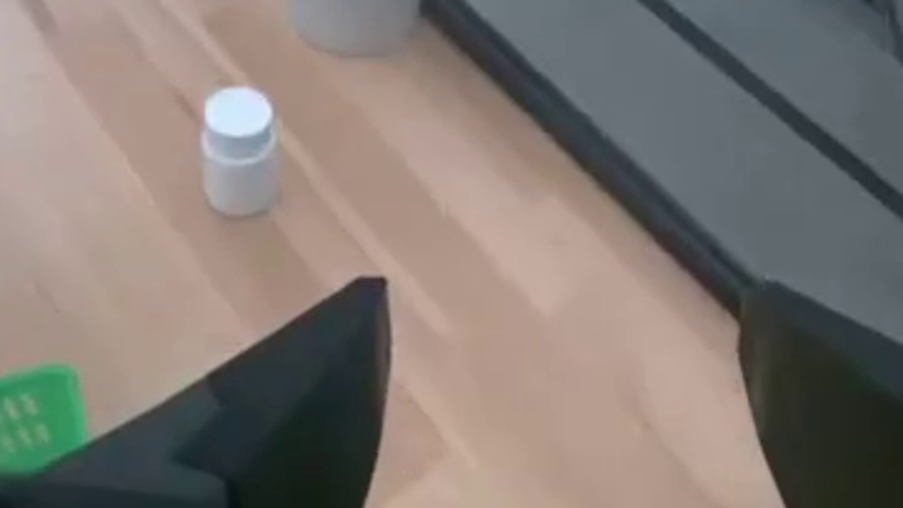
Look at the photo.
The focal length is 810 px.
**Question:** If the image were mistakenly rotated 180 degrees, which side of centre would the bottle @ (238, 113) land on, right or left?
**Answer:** right

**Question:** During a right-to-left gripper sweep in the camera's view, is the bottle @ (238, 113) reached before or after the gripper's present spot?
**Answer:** after

